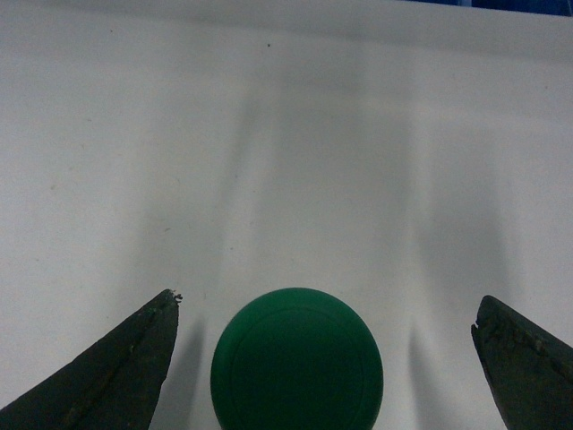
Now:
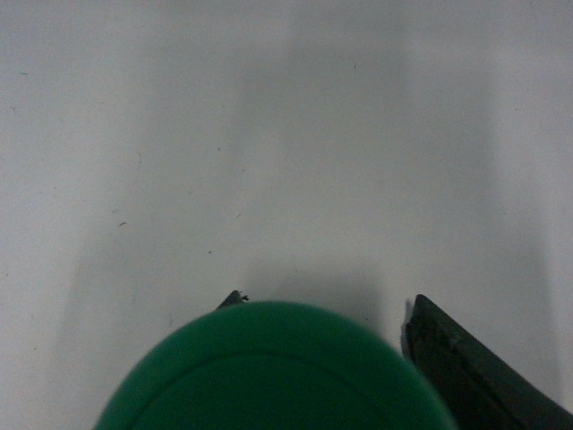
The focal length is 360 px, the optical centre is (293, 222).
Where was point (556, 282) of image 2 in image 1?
[458, 263]
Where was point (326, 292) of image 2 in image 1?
[302, 271]
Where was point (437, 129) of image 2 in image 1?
[381, 158]
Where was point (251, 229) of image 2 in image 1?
[249, 228]
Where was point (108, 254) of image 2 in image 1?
[145, 247]
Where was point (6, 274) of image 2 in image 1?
[69, 261]
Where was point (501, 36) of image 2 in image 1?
[427, 93]
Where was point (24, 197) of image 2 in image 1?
[80, 205]
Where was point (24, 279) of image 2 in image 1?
[82, 264]
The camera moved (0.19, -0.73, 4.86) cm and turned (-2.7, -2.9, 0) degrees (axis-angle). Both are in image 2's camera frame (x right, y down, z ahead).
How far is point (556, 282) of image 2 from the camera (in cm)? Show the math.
In image 1: (458, 263)
Lens distortion: small
Corrected for the turn = (458, 263) rotated by (2.7, 2.9, 0) degrees = (480, 247)
Disparity in x = 480 - 556 = -76 px
Pixels from centre = 480 - 293 = 187 px
Depth = (focal length × move right - pixels from centre × move ahead) / disparity = (360 × 0.19 - 187 × 4.86) / (-76) = (68.4 - 908.82) / (-76) = -840.42 / (-76) = 11.1 cm
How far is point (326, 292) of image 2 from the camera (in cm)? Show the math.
In image 1: (302, 271)
Lens distortion: small
Corrected for the turn = (302, 271) rotated by (2.7, 2.9, 0) degrees = (320, 254)
Disparity in y = 254 - 292 = -38 px
Pixels from centre = 254 - 222 = 32 px
Depth = (focal length × move down - pixels from centre × move ahead) / disparity = (360 × (-0.73) - 32 × 4.86) / (-38) = (-262.8 - 155.52) / (-38) = -418.32 / (-38) = 11.0 cm
